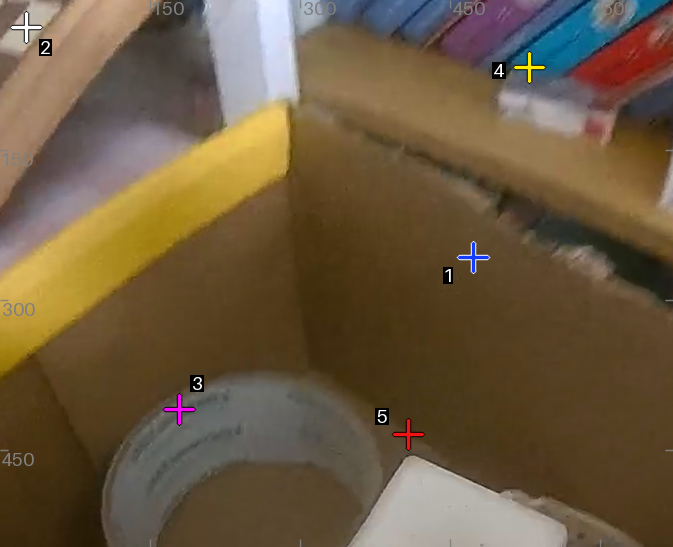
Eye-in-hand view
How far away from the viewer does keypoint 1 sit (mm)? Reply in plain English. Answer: The estimated depth of keypoint 1 from the camera is 191 mm.
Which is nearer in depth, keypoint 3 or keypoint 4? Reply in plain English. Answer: Of the two, keypoint 3 and keypoint 4, the one nearest the camera is keypoint 3.
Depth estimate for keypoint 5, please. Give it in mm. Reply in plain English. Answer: From the viewpoint of this photo, keypoint 5 is 263 mm away.
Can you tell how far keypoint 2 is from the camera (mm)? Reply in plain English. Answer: In camera coordinates, keypoint 2 has a depth of 351 mm.
